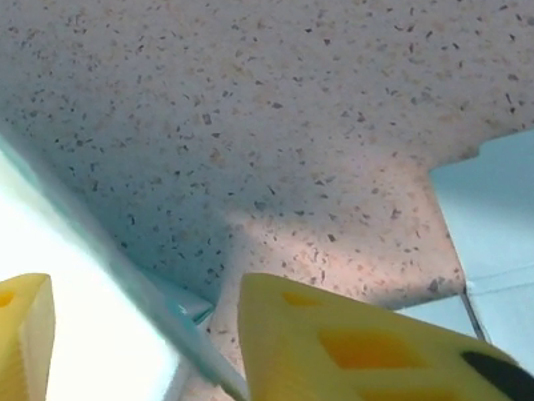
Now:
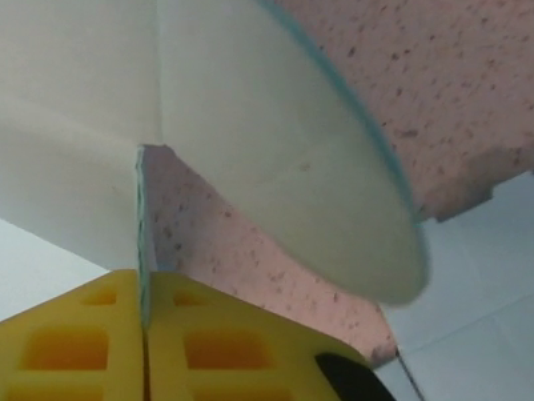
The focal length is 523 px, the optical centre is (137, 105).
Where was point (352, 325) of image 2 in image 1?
[410, 249]
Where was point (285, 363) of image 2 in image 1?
on the gripper
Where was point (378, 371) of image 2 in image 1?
[432, 305]
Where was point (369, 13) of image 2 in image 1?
out of view
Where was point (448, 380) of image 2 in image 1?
[532, 335]
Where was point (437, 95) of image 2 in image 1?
out of view
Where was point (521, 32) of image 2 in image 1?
out of view
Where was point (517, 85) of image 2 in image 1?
out of view
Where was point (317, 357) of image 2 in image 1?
on the gripper
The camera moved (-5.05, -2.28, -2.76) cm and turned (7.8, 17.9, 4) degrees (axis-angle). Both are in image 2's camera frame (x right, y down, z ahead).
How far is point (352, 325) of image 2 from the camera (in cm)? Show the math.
In image 1: (410, 249)
Lens distortion: small
Without the rotation = (410, 249) rotated by (-7.8, -17.9, -4) degrees = (244, 296)
Shift in x = 244 − 352 = -108 px
Pixels from centre = 244 − 137 = 107 px
Depth = (focal length × move right − pixels from centre × move ahead) ÷ shift = (523 × (-5.05) − 107 × (-2.76)) ÷ (-108) = (-2641.15 − (-295.32)) ÷ (-108) = -2345.83 ÷ (-108) = 21.7 cm
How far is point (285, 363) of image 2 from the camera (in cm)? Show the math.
In image 1: it moves with the camera, so can't triangulate
Estimated depth ≈ 6.1 cm
